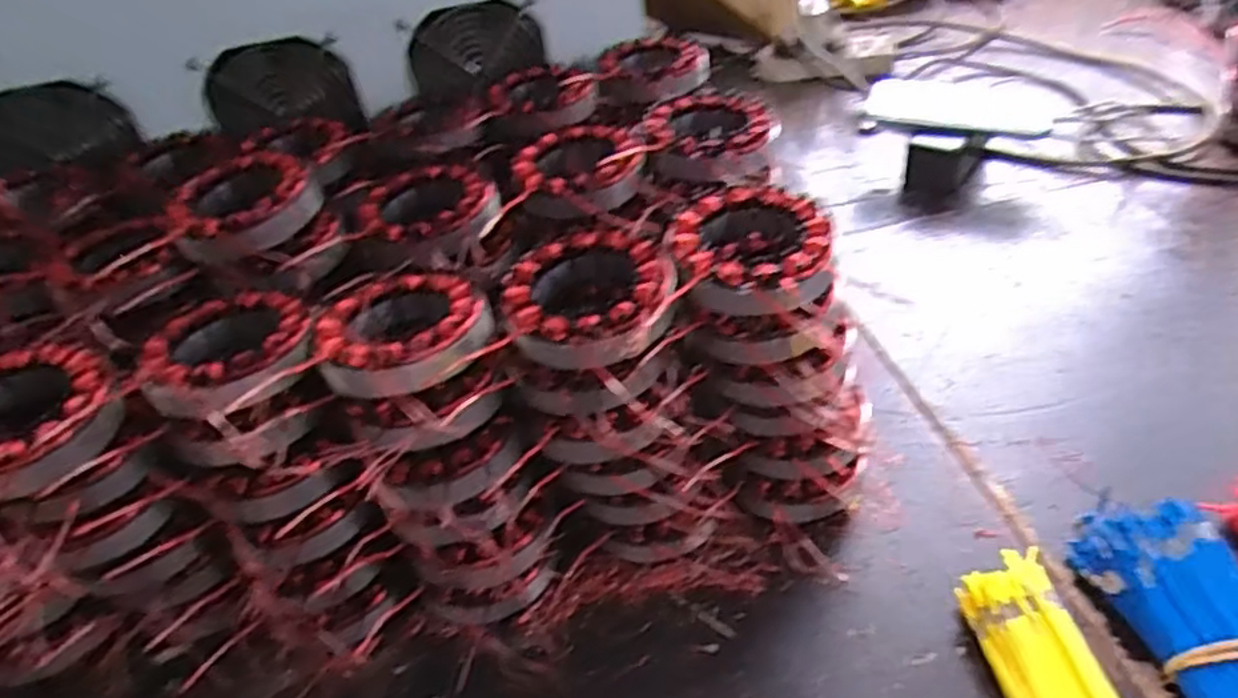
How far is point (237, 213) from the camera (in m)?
0.468
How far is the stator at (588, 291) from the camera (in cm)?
41.2
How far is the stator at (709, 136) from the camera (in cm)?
53.6
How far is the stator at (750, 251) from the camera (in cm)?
42.1
